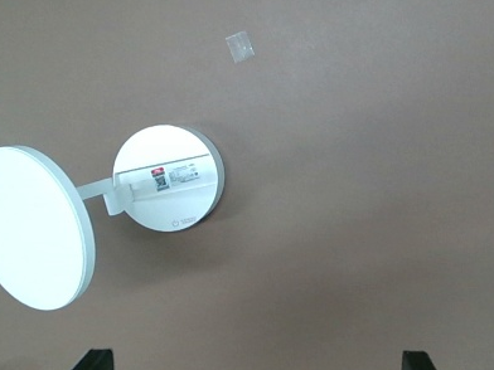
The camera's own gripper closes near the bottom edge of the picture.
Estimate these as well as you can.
For the fingers to point right at the white round-based stand seen at <29, 219>, the wrist-cam view says move up.
Only counting the approach direction, the white round-based stand seen at <29, 219> is forward of the fingertip plane by 165 millimetres.
The left/right displacement of the white round-based stand seen at <29, 219> relative to the tool tip is 165 millimetres to the left.
